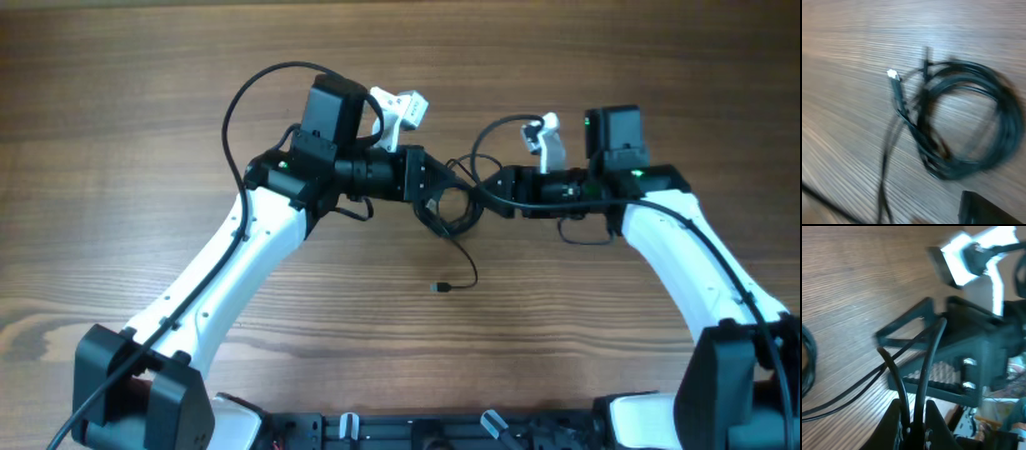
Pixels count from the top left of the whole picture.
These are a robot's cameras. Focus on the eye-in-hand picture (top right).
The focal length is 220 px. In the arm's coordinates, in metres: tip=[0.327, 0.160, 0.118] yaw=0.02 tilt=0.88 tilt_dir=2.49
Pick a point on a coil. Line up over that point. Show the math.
Coil: at (1015, 128)
Where the gripper would land: (987, 170)
Offset right in the image: about 0.023 m
Offset up in the image: about 0.036 m
Image right, in the arm's axes = (cos(yaw), sin(yaw)) = (cos(0.02), sin(0.02)) = (1.000, 0.020)
Image up, in the arm's axes = (-sin(yaw), cos(yaw)) = (-0.020, 1.000)
Move = offset right * image right + offset up * image up = 0.023 * (1.000, 0.020) + 0.036 * (-0.020, 1.000) = (0.022, 0.036) m
Goal = tip + move = (0.327, 0.160) + (0.022, 0.036) = (0.349, 0.196) m
Length of the move = sqrt(0.022^2 + 0.036^2) = 0.042 m
Lined up before moving (within 0.02 m)? 0.042 >= 0.02, so no
